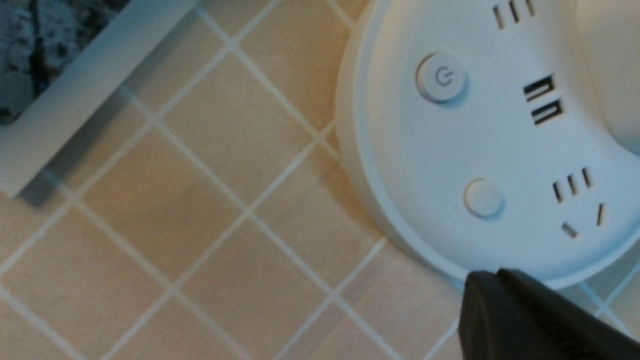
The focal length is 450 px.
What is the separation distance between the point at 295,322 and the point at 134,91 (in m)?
0.104

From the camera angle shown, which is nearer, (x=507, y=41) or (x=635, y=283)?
(x=507, y=41)

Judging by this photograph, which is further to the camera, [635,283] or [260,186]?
[635,283]

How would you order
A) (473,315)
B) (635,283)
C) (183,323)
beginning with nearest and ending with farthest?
1. (473,315)
2. (183,323)
3. (635,283)

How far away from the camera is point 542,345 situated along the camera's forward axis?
3.36 inches

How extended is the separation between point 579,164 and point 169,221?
0.148m

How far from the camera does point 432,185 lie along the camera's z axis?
0.152 m

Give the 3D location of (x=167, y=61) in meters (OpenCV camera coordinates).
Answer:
(-0.054, -0.044, 0.162)

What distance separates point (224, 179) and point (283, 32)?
5.9cm

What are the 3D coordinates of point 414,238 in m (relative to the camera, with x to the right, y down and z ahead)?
(0.033, 0.019, 0.155)

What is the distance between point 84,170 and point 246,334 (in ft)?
0.274

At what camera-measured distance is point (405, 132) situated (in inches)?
5.89

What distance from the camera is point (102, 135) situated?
0.524 feet

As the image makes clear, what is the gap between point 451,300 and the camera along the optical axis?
18.8cm

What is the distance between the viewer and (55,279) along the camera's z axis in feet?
0.524

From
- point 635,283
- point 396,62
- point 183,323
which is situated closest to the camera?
point 396,62

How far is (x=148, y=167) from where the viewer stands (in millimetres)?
163

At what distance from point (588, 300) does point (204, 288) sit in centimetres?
16.5

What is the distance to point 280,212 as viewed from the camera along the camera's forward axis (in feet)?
0.567

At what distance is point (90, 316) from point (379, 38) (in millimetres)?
140

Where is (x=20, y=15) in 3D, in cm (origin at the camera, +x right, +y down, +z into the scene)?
(-10.0, -5.6, 15.1)

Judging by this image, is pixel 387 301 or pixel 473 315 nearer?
pixel 473 315

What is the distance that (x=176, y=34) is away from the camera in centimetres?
16.2
